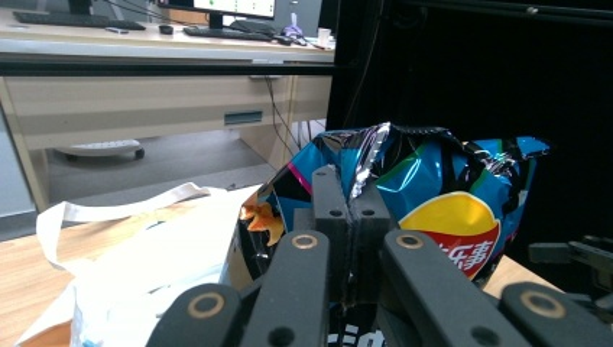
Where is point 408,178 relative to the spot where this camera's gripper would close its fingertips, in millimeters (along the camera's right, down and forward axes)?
(29, -6, 5)

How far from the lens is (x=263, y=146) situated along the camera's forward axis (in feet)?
6.850

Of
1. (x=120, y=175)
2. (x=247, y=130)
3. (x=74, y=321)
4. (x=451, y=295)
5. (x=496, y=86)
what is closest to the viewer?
(x=451, y=295)

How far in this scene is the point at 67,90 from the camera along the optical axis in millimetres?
1171

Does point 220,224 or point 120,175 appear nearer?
point 220,224

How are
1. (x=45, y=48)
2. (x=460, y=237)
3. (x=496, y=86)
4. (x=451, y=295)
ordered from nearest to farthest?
(x=451, y=295) → (x=460, y=237) → (x=45, y=48) → (x=496, y=86)

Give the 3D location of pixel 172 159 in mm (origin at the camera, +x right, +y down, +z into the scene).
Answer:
(-827, -86, 1930)

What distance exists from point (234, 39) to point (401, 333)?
1.644 metres

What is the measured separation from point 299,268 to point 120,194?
176.2cm

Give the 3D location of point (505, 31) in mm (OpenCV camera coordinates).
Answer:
(723, -521, 1135)

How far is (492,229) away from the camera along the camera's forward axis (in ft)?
0.420

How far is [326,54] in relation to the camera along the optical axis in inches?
63.53

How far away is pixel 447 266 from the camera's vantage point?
0.063 meters

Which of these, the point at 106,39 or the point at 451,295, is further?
the point at 106,39

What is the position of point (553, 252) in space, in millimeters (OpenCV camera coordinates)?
(311, 99, 393)

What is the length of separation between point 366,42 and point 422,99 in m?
0.374

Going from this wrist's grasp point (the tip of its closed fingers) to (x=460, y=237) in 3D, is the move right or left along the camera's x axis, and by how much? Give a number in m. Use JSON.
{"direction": "right", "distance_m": 0.052}

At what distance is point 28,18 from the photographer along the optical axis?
3.898 ft

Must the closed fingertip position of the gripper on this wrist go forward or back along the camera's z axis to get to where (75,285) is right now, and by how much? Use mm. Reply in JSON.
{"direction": "forward", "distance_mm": 180}

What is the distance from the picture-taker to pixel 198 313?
54 millimetres

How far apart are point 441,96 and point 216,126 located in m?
1.089

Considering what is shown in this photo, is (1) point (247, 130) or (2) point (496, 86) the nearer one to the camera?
(2) point (496, 86)

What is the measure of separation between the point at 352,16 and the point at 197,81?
0.753 metres

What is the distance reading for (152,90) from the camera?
1339mm

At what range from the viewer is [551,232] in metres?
1.147

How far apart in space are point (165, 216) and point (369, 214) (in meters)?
0.512

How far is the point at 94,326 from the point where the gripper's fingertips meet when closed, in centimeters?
30.0
